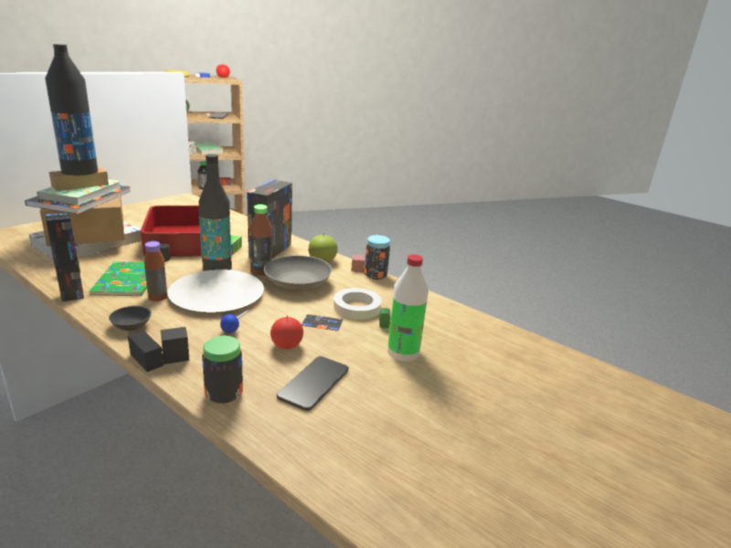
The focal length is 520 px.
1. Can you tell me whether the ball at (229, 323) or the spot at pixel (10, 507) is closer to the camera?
ball at (229, 323)
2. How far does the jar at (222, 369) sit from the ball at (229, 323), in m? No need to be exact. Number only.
0.2
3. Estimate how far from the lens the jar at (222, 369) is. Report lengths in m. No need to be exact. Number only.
0.9
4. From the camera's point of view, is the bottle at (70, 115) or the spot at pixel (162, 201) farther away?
spot at pixel (162, 201)
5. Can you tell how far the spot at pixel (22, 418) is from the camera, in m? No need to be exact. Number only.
1.7
